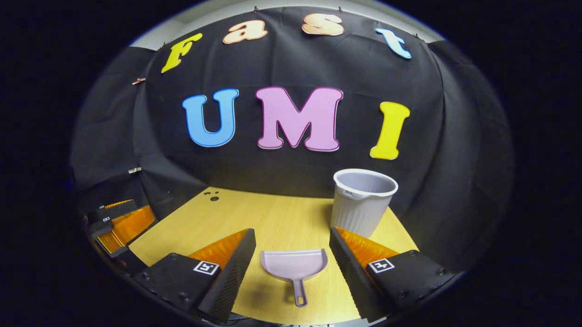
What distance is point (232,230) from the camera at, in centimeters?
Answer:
The depth is 37.5cm.
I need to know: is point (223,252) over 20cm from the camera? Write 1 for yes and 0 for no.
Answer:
0
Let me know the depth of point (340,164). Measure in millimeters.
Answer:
About 498mm.
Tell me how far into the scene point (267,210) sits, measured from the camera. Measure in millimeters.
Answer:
That's 490mm.
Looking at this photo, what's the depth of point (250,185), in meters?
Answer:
Roughly 0.591m.
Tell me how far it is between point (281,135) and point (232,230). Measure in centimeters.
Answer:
~37.1cm
